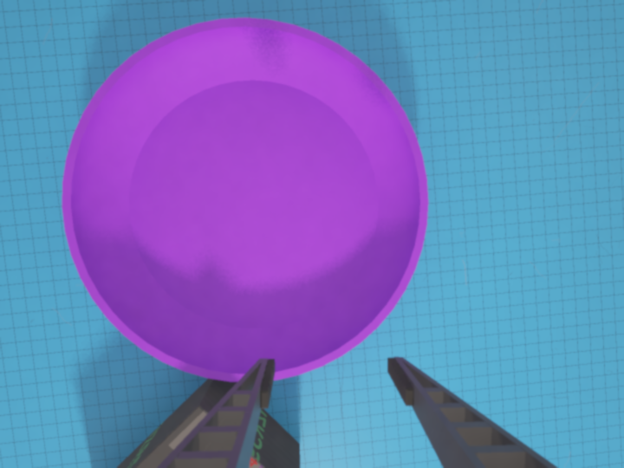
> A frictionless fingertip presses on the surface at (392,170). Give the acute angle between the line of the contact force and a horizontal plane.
48°
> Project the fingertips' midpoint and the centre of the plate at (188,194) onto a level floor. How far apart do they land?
7.0 centimeters
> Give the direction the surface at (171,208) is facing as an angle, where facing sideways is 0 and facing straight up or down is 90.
90°
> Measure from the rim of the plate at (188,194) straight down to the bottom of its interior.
2.0 centimeters
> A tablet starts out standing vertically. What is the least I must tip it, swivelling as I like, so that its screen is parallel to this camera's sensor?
87°
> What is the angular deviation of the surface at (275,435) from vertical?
0°
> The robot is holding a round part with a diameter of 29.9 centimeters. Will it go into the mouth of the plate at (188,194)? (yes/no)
no
